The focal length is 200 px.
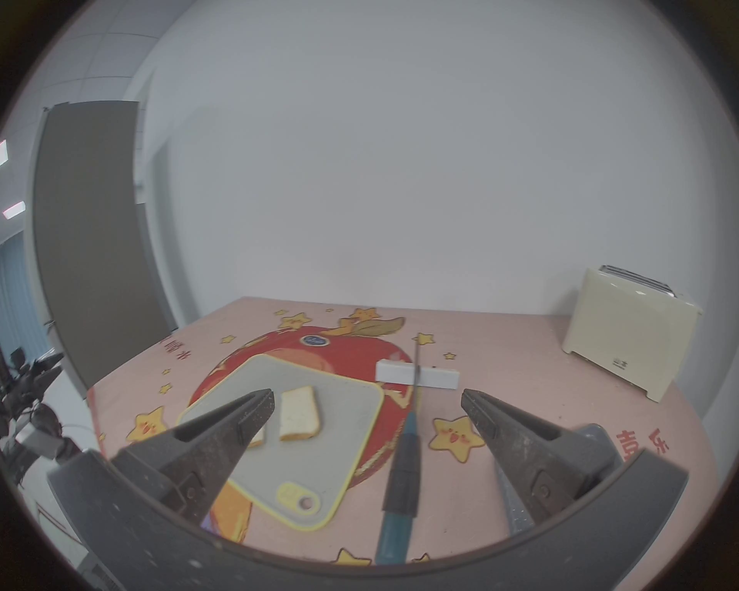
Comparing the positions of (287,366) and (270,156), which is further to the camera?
(270,156)

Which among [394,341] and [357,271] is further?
[357,271]

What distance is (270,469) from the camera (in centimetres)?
15.4

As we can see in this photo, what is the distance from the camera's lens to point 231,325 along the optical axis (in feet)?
1.528

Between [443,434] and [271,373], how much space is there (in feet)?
0.885

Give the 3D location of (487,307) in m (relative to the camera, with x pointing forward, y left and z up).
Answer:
(0.445, -0.290, -0.029)

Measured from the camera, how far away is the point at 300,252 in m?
0.538

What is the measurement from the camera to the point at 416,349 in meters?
0.344

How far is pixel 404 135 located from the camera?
1.184ft

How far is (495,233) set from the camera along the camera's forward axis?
1.258 ft

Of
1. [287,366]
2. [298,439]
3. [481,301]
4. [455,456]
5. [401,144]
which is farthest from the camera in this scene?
[481,301]

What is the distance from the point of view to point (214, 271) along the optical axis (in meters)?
0.679

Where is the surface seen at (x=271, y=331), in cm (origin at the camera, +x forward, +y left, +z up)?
(43.3, 22.5, -8.4)

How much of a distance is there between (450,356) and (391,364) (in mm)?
114

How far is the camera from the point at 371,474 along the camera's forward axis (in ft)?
0.516

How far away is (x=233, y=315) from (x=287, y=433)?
46.4cm

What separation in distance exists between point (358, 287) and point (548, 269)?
0.476 m

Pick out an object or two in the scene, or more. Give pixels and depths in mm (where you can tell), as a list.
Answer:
- toaster (631,327)
- board (324,454): 176 mm
- knife (403,465): 118 mm
